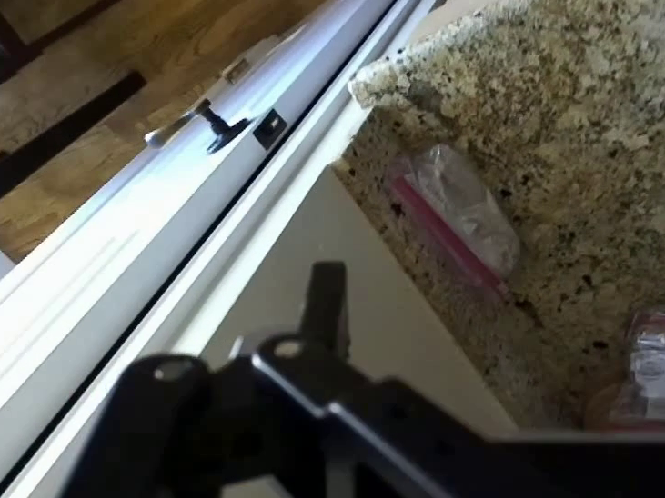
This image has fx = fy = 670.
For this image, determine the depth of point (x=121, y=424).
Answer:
10.0 centimeters, roughly.
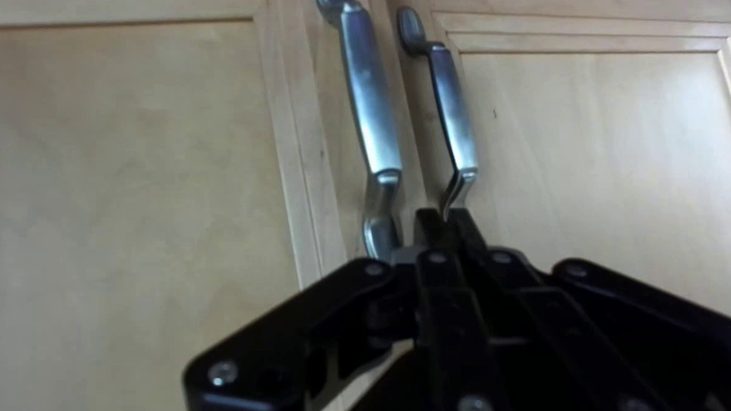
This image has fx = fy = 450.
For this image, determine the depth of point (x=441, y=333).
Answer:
9.0 centimeters, roughly.
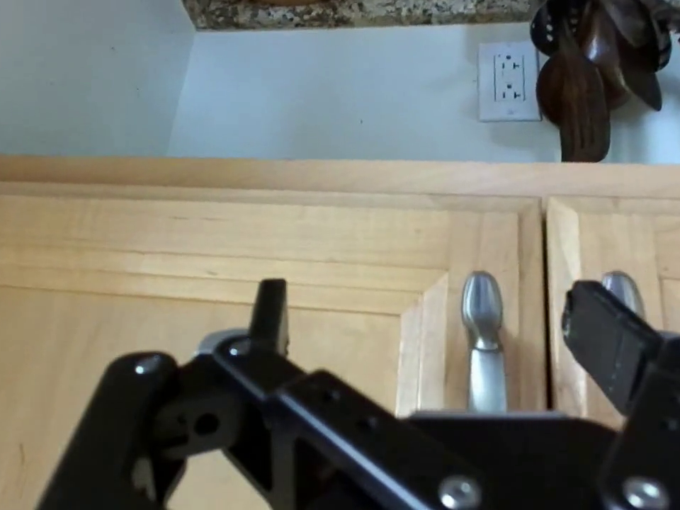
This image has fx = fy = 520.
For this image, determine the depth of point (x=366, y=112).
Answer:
65.6 centimeters, roughly.
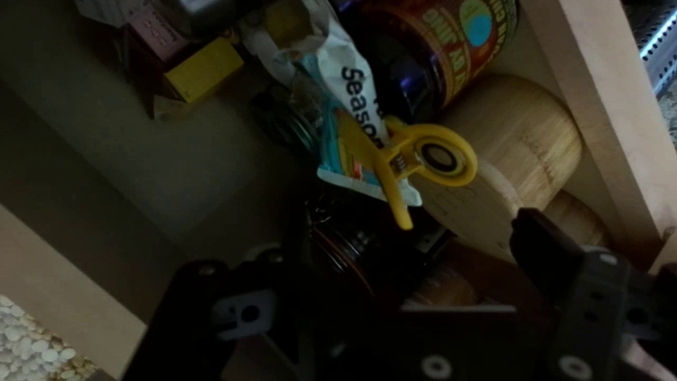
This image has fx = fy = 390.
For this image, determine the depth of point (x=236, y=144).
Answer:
42.1 centimeters, roughly.
